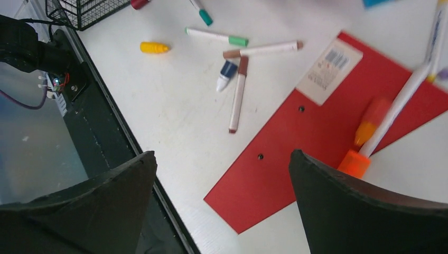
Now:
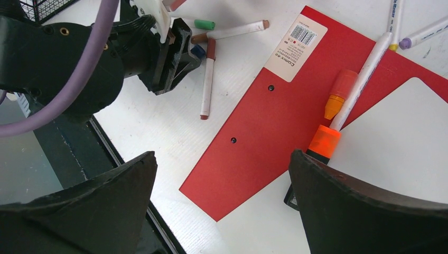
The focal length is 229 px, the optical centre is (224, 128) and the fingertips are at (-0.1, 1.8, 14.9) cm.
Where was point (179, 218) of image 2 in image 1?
[201, 226]
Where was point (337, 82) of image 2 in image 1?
[369, 109]
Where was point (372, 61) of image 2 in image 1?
[408, 90]
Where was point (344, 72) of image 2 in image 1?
[377, 100]
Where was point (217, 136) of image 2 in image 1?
[245, 151]
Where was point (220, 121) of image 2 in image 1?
[248, 137]
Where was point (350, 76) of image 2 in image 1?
[384, 104]
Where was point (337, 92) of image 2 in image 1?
[369, 119]
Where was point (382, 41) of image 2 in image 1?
[420, 70]
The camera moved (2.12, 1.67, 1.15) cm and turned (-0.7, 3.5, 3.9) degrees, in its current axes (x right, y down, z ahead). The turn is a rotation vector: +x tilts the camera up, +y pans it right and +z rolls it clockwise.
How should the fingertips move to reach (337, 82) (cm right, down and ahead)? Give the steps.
Match in image 1: (369, 109)
Lens distortion: small
Without the rotation = (369, 109) rotated by (0.7, -3.5, -3.9) degrees = (349, 98)
Parallax in y = 98 − 82 = 16 px
Pixels from centre = 98 − 128 = -30 px
Depth = (focal length × move down − pixels from centre × move ahead) ÷ parallax = (229 × 1.67 − (-30) × 1.15) ÷ 16 = (382.43 − (-34.5)) ÷ 16 = 416.93 ÷ 16 = 26.1 cm
Right of the camera = (x − centre x) × depth ÷ focal length = (337 − 224) × 26.1 ÷ 229 = 12.9 cm
Down from the camera = (y − centre y) × depth ÷ focal length = (82 − 128) × 26.1 ÷ 229 = -5.2 cm
Offset = (right, down, depth) − fingertips = (12.9, -5.2, 26.1) − (-0.1, 1.8, 14.9) = (13.0, -7.0, 11.2) cm
Between the fingers? no
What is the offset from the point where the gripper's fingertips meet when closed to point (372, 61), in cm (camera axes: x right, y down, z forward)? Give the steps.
Match in image 1: (408, 90)
Lens distortion: small, but the parallax is too slight for a reliable depth
Depth ≈ 25.5 cm
Right of the camera ≈ 16.7 cm
Down from the camera ≈ -7.6 cm
Offset = (right, down, depth) − fingertips = (16.7, -7.6, 25.5) − (-0.1, 1.8, 14.9) = (16.8, -9.4, 10.6) cm
Between the fingers? no
